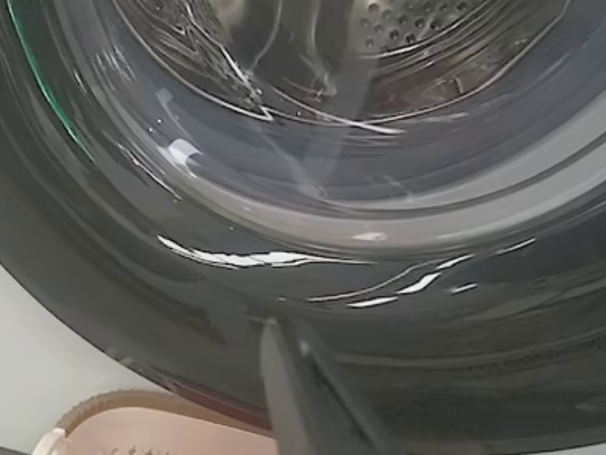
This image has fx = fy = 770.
For the point at 307,70 versus the point at 155,413, the deeper object is the point at 155,413.
The point at 307,70 and the point at 422,13 sit about 7 centimetres from each other.
Seen from the camera, the door near 410,67 lies at a depth of 44 centimetres.
